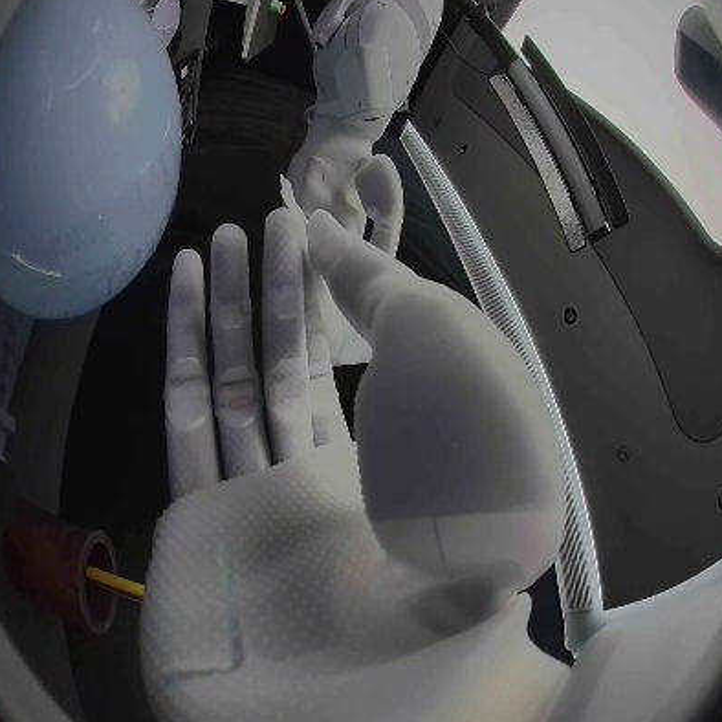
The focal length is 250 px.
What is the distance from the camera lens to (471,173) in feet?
5.150

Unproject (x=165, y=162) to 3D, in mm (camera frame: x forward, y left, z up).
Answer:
(102, 123, 97)

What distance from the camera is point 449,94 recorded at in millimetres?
1662

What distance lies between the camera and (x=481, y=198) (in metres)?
1.528

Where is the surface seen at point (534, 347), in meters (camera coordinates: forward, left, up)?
(1.252, -1.031, 0.045)

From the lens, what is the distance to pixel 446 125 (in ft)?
5.695

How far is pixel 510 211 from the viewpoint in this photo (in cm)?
134.5

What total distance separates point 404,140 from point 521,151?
4.731 ft

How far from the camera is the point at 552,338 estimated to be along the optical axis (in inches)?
46.28

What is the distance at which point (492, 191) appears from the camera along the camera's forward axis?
56.77 inches

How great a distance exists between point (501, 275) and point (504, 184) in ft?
1.761

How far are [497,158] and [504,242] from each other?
0.537m

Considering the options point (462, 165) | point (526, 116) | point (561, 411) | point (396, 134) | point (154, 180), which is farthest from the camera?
point (396, 134)

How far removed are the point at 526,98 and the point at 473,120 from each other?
1.719m

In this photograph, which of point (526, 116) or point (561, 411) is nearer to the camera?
point (526, 116)

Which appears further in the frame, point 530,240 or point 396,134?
point 396,134

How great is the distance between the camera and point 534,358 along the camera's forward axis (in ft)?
4.100

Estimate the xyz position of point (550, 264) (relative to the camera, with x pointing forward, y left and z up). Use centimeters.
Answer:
(115.2, -113.0, 42.8)

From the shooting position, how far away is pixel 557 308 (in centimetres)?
113.7

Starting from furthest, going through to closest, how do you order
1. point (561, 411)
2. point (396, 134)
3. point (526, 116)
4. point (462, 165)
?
point (396, 134), point (462, 165), point (561, 411), point (526, 116)

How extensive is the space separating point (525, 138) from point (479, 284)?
1283 millimetres

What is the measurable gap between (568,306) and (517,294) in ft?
1.122

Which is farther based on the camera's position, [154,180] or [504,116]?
[504,116]
